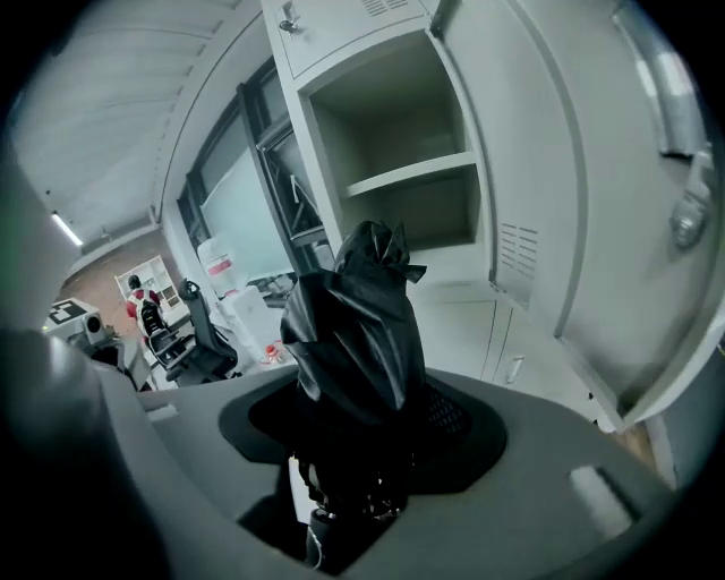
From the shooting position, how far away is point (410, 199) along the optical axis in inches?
22.72

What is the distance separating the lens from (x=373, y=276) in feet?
0.32

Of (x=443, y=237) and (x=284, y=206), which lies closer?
(x=443, y=237)

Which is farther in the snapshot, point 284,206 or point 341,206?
point 284,206

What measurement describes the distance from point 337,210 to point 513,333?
1.357 feet

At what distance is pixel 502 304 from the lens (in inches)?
9.83

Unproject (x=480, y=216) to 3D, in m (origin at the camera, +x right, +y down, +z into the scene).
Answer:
(0.254, -0.150, 0.313)

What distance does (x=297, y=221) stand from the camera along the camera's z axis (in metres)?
1.38

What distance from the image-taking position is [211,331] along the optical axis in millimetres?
1029

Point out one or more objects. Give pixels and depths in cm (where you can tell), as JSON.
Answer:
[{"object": "black folded fabric umbrella", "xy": [352, 330]}, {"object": "locker", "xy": [391, 118]}, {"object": "door", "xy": [548, 193]}, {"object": "flat shelf", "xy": [410, 171], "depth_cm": 25.4}]

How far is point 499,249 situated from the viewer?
0.21 meters

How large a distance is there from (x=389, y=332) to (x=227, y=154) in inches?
96.81

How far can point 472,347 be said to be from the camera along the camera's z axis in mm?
313

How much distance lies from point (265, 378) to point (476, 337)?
35.9cm

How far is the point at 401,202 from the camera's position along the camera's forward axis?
0.59 metres

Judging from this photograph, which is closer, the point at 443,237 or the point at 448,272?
the point at 448,272

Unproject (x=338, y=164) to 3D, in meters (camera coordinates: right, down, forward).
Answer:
(-0.051, -0.245, 0.301)

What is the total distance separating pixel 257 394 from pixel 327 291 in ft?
0.21
